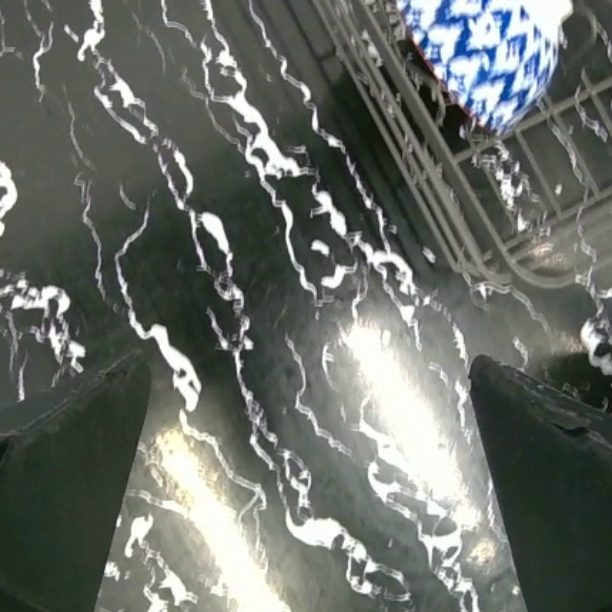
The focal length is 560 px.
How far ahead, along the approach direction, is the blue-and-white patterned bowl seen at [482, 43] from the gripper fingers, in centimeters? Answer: ~17.4 cm
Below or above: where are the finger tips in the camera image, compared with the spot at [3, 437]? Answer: Above
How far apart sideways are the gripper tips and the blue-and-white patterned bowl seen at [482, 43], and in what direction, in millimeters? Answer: Right: 77 mm
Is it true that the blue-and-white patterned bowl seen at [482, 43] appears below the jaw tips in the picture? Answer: No
